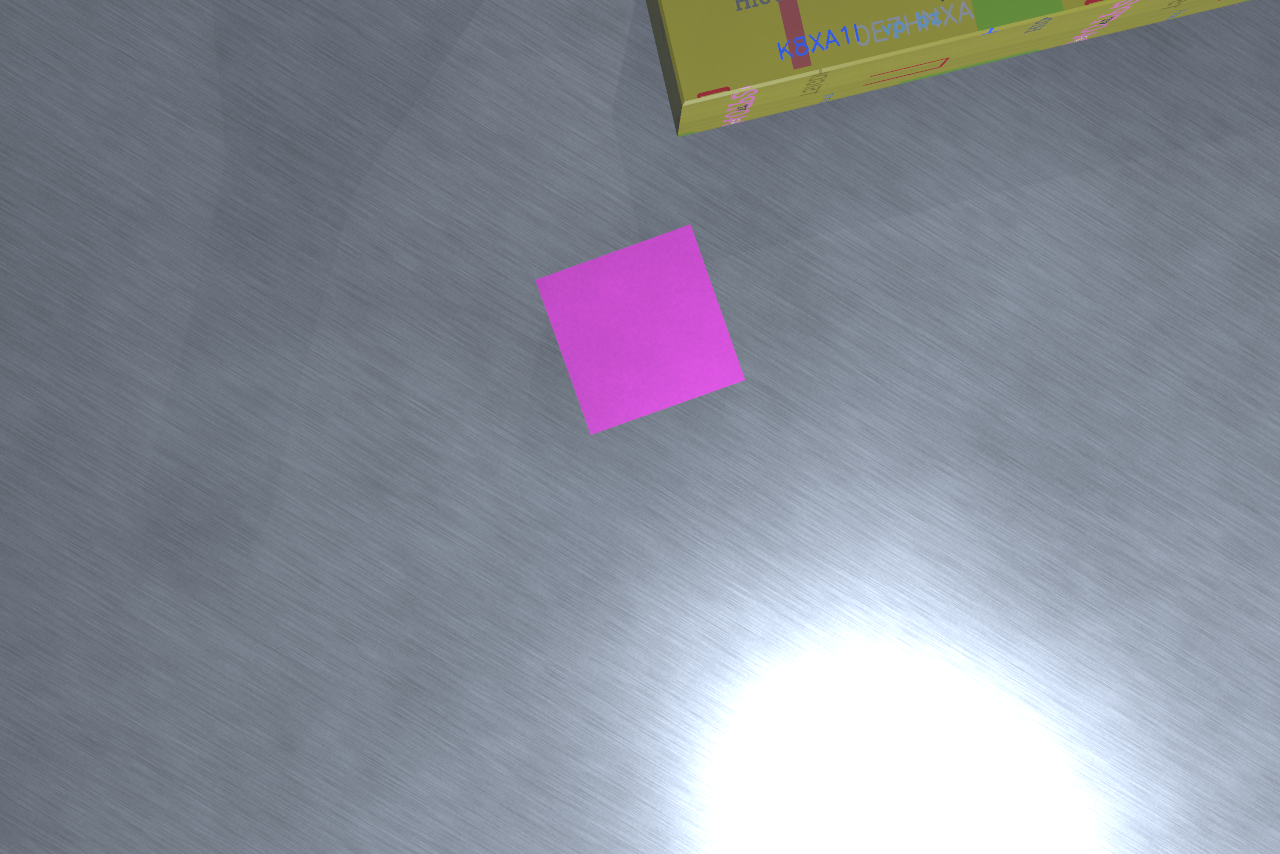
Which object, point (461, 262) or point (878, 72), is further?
point (461, 262)

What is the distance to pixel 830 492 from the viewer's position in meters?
0.292

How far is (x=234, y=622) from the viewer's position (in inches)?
11.54

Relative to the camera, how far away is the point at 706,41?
0.253m

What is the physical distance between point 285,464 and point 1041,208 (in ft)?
0.772

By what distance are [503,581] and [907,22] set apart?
19.0 cm

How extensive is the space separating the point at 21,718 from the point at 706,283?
24.1cm

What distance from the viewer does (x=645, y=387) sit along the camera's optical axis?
249 millimetres

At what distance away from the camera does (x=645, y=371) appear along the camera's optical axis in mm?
249

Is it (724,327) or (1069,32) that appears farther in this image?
(1069,32)

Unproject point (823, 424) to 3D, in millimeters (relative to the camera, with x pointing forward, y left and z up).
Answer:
(291, -54, 1)

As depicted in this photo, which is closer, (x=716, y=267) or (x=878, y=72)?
(x=878, y=72)

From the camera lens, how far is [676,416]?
0.954 feet

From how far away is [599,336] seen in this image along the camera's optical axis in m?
0.248

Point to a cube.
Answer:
[640,329]

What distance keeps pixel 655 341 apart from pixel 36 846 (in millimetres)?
242

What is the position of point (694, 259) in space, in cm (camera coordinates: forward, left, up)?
(24.7, -1.4, 4.2)

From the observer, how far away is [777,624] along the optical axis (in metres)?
0.293
